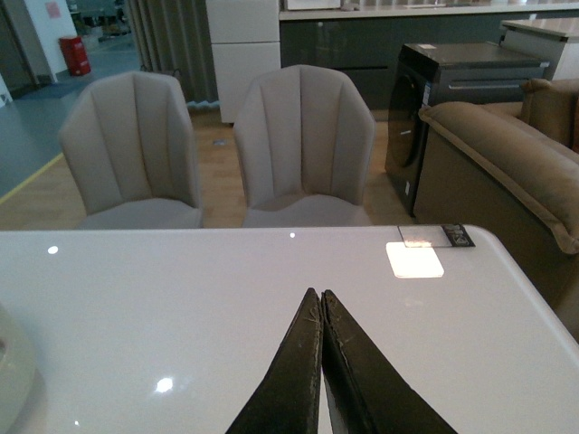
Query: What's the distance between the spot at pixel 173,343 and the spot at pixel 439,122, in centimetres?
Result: approximately 149.5 cm
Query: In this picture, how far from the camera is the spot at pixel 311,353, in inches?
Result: approximately 2.9 in
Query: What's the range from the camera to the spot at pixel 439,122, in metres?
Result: approximately 1.594 m
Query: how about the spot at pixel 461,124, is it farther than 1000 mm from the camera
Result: yes
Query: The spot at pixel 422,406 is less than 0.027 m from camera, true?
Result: no
